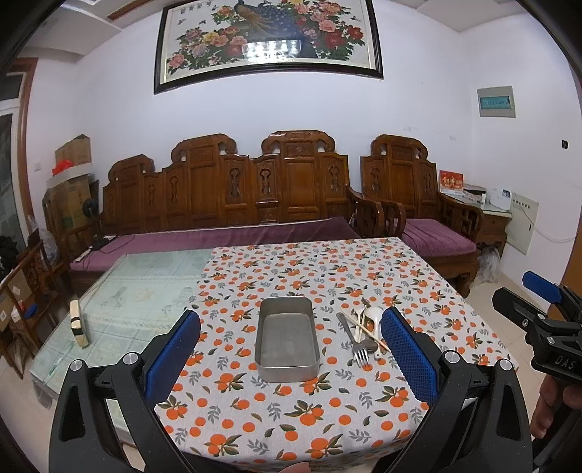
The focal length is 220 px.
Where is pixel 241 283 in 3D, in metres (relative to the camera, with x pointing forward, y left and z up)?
(0.699, 0.156, -0.115)

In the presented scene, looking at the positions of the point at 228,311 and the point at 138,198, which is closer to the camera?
the point at 228,311

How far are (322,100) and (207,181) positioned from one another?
1.03 m

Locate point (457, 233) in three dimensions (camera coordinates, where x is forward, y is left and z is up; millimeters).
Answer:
(1299, -1219, 106)

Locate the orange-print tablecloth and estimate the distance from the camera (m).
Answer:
(327,277), 0.715 m

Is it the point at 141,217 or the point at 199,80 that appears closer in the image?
the point at 199,80

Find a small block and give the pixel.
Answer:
(78,324)

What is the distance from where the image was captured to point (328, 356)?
0.43 meters

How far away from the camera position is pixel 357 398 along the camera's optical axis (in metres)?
0.33

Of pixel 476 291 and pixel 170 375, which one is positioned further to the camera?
pixel 476 291

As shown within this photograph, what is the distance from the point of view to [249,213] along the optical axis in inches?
61.02

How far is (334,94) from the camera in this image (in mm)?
1347

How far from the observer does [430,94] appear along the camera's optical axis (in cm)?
130.3

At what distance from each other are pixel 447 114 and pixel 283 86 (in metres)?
1.44

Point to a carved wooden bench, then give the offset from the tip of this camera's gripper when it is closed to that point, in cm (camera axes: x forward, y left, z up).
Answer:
(233, 204), offset (140.8, 40.8, 34.3)

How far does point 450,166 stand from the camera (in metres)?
1.51

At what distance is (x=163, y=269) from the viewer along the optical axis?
796 mm

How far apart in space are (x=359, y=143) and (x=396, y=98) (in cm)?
54.2

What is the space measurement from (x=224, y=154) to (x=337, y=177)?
2.748 feet

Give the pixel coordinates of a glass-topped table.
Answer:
(138,298)

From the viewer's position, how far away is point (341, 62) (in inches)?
48.19

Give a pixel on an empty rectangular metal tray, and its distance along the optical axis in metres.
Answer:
(287, 340), 0.478 metres
